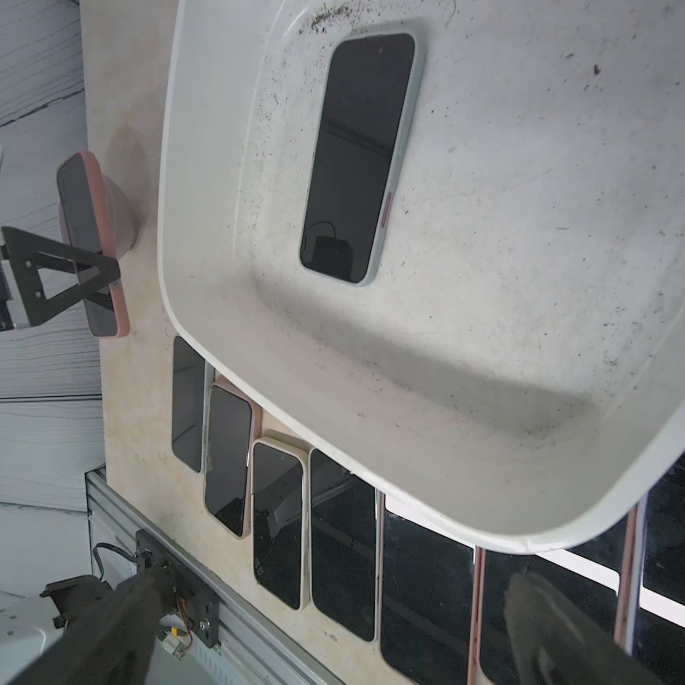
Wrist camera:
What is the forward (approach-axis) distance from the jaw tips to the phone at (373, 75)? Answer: 246 mm.
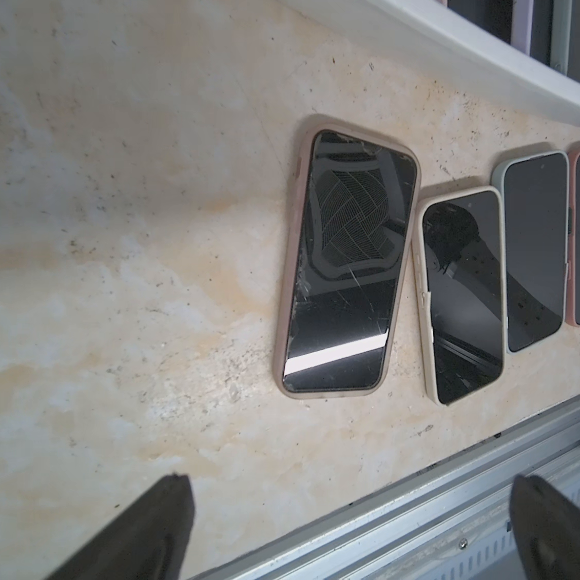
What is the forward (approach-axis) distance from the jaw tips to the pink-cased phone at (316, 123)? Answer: 151 mm.
